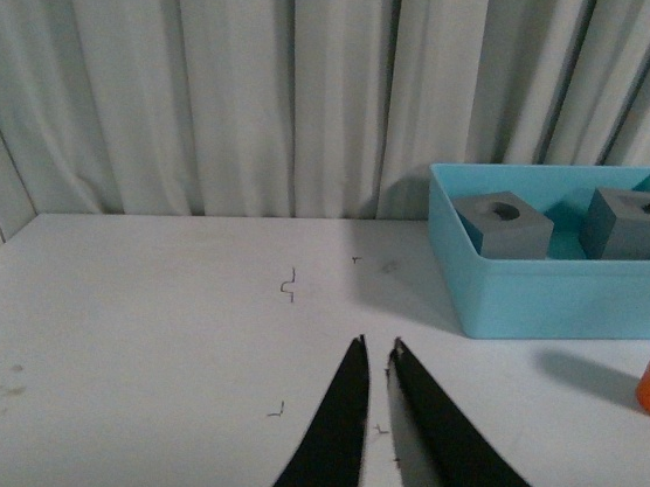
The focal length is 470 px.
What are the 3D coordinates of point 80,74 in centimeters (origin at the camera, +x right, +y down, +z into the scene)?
(-30.7, -21.2, 58.0)

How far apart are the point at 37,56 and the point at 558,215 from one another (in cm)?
70.6

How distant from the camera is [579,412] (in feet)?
1.328

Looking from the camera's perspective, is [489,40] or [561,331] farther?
[489,40]

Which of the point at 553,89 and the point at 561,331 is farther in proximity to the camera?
the point at 553,89

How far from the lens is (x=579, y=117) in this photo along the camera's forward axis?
1.946ft

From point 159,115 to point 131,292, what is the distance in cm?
23.0

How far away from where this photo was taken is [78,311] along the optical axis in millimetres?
514

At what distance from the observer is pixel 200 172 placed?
645 millimetres

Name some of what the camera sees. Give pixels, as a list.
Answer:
- box [560, 296]

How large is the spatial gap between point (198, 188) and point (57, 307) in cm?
24.4

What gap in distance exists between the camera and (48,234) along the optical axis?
2.128 feet

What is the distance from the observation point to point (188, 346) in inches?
18.59

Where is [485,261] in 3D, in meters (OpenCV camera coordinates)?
(0.146, 0.016, 0.422)

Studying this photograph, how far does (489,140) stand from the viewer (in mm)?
634

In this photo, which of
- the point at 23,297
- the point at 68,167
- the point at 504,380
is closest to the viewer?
the point at 504,380

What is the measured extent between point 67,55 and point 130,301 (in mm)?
313

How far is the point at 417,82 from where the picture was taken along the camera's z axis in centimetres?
56.1
